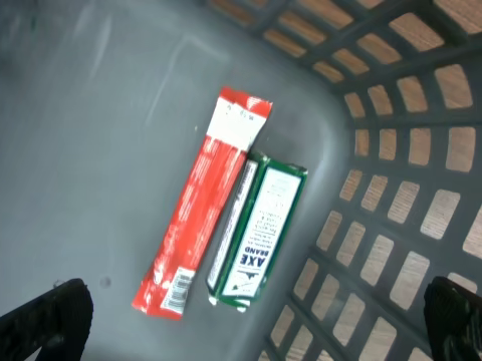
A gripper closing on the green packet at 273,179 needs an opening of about 0.036 m.
